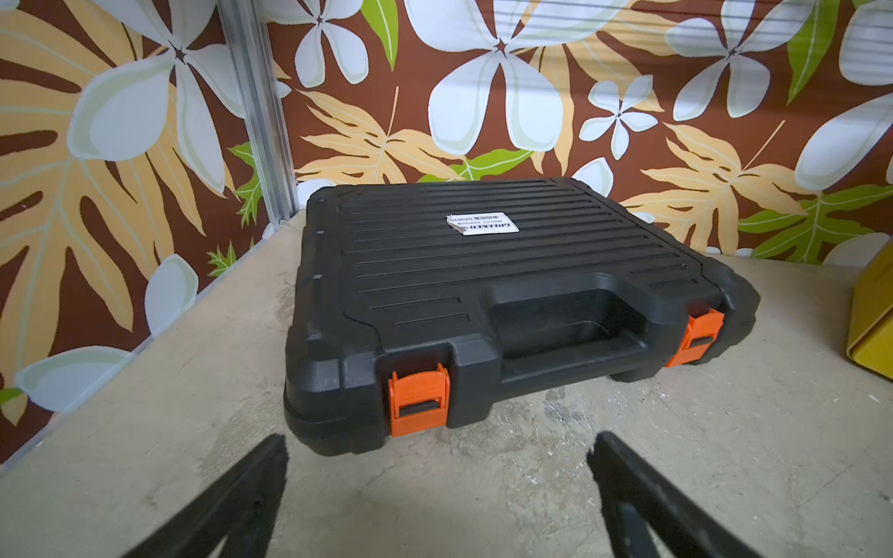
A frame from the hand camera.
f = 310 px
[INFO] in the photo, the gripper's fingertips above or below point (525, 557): above
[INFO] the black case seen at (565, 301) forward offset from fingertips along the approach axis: 5.7 inches
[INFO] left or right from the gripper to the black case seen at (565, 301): right
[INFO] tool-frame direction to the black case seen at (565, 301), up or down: down
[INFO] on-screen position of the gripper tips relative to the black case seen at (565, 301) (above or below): below
